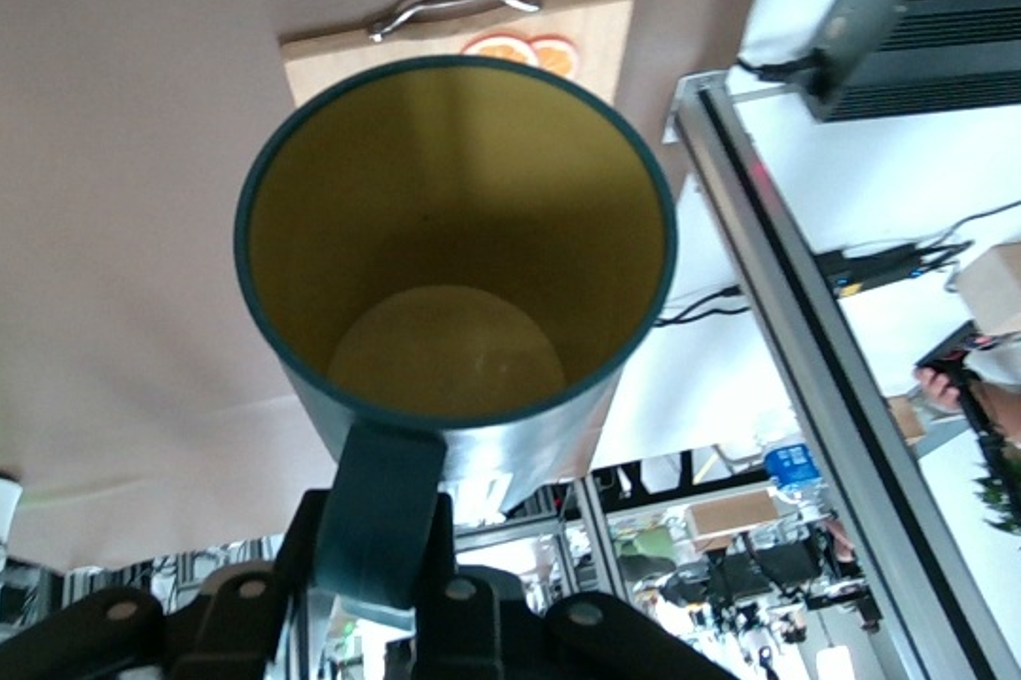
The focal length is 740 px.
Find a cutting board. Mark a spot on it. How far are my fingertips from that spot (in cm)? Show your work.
Where the fingertips would meet: pixel (374, 560), depth ≈ 16.4 cm
Cutting board: pixel (590, 17), depth ≈ 49.8 cm
Ahead = object depth - fingertip depth = 49.8 - 16.4 = 33.4 cm
Right of the fingertips ≈ 12.5 cm
Down from the fingertips ≈ -24.3 cm
Straight-line distance = √(ahead² + right² + down²) = √(33.4² + 12.5² + (-24.3)²) = 43.2 cm
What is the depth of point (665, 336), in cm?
105.7
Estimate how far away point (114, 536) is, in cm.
145.1
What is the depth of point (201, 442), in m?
1.088
